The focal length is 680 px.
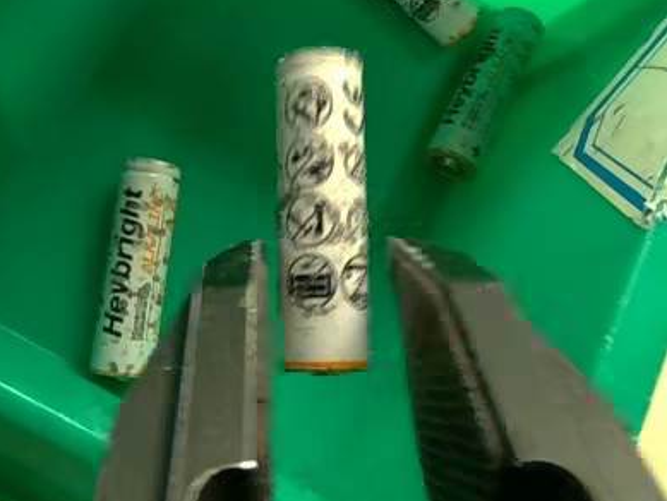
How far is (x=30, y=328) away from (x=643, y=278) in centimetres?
12.6

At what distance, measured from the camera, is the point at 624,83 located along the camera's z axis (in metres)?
0.15

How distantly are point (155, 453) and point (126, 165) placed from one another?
111mm

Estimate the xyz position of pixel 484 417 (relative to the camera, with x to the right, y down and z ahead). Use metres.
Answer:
(0.014, 0.015, 0.065)

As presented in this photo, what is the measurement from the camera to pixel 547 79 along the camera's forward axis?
0.19 metres

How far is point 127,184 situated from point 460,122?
3.74 inches

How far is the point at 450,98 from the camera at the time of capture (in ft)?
0.68

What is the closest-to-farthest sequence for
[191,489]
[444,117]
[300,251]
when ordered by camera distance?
1. [191,489]
2. [300,251]
3. [444,117]

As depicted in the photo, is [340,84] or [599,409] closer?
[599,409]

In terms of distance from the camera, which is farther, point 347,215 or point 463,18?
point 463,18

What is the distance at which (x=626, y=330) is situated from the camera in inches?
4.45

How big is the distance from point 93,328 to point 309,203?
0.08 meters

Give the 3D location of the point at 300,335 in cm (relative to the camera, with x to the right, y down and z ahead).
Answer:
(-0.5, 1.3, 10.4)

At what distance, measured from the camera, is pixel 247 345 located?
2.74 inches

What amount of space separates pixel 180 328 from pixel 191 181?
104 millimetres

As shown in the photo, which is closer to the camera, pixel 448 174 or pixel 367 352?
pixel 367 352

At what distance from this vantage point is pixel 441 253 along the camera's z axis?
9.5 centimetres

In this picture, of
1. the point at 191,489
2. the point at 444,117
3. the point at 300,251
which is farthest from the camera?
the point at 444,117

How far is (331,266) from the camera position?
0.348 ft

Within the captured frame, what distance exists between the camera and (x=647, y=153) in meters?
0.13

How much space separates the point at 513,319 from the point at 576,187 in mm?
77

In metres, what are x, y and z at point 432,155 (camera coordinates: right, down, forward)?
(0.028, -0.028, 0.199)

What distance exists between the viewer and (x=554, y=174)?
155 mm
